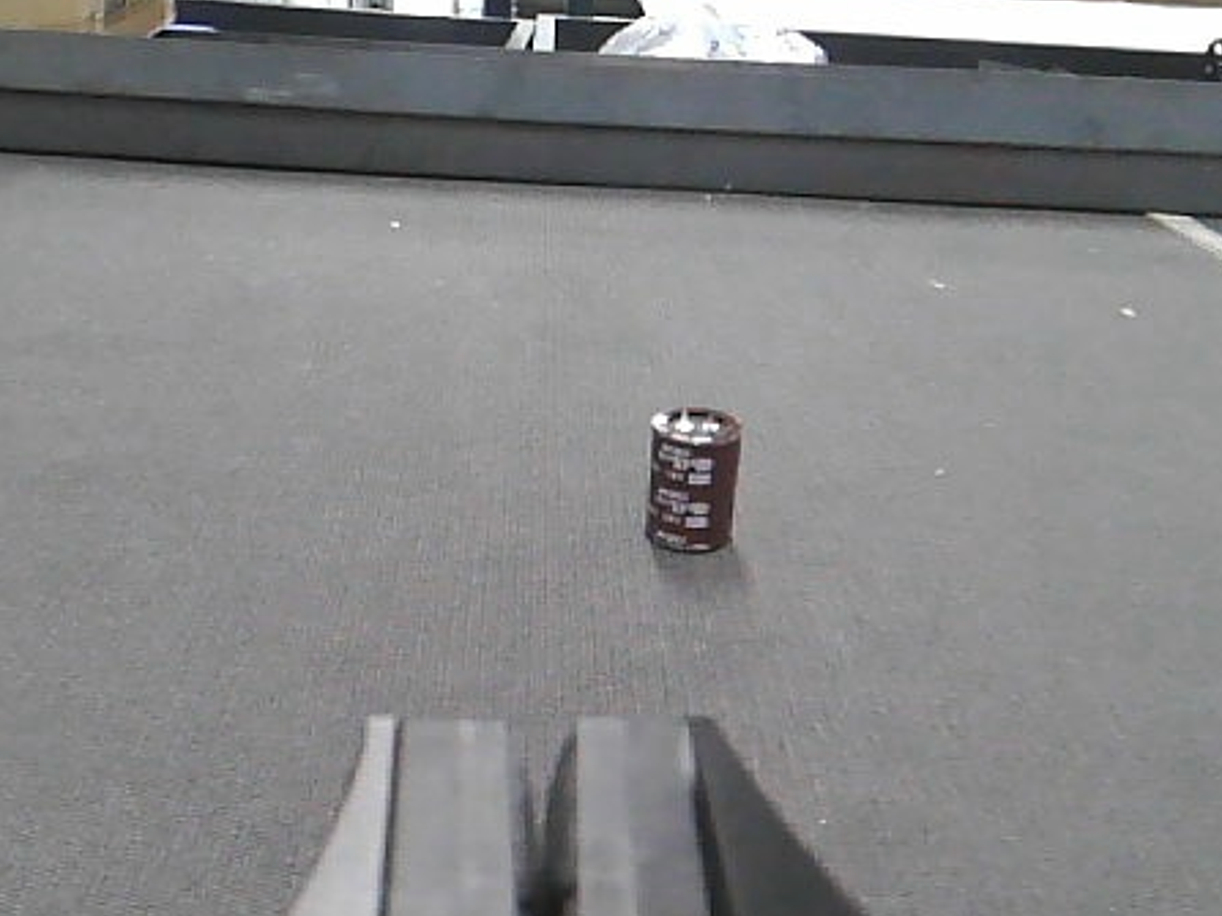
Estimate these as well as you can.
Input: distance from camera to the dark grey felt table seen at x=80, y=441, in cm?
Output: 50.4 centimetres or so.
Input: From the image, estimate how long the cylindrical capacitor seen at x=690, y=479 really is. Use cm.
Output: Roughly 4.9 centimetres at its longest.
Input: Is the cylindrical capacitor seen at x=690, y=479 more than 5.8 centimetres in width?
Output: no
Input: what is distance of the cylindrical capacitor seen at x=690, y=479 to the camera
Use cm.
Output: Maybe 44.4 centimetres.
